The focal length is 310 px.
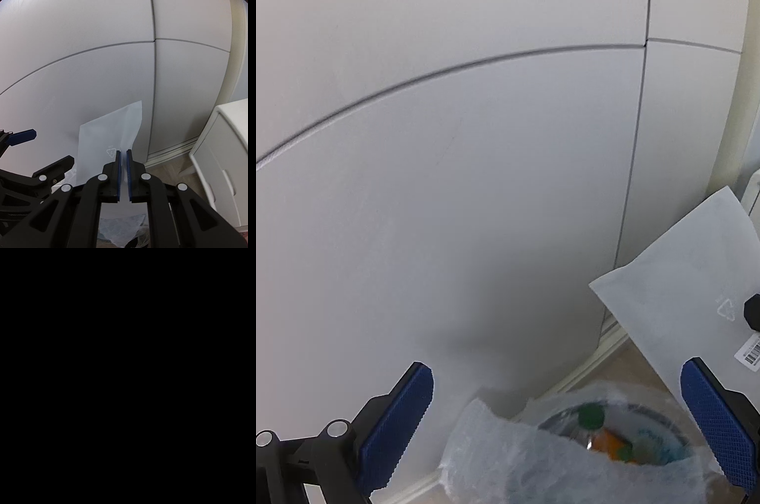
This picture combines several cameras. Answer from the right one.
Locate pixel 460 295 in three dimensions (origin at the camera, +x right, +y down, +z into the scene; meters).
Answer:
(-0.043, 0.038, 0.267)

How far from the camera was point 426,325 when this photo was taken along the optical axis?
0.852ft

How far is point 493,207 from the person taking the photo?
9.23 inches

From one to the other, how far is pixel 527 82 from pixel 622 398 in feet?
1.197

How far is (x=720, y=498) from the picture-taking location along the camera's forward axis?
39.4 centimetres

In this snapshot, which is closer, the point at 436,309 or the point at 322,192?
the point at 322,192

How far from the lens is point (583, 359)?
628mm

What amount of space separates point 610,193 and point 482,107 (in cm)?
20.0

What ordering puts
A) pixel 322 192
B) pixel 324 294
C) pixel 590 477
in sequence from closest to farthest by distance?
pixel 322 192 < pixel 324 294 < pixel 590 477

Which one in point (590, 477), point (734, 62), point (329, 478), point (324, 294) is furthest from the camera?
point (734, 62)

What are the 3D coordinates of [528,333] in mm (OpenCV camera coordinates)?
(25, 105, 387)

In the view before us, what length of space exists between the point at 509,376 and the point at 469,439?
0.124 m

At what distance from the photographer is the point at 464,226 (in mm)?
227

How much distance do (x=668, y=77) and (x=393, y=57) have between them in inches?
11.41

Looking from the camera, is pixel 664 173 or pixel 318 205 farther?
pixel 664 173

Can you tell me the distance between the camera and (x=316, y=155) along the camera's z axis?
5.25 inches

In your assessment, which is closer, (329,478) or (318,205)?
(329,478)

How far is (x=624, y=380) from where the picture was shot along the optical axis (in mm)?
650

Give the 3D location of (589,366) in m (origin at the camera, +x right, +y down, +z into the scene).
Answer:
(0.174, 0.249, 0.622)

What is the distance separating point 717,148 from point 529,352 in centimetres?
52.7

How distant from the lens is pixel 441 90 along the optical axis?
0.155 m

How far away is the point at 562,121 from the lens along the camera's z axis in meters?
0.224

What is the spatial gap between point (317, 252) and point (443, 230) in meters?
0.092
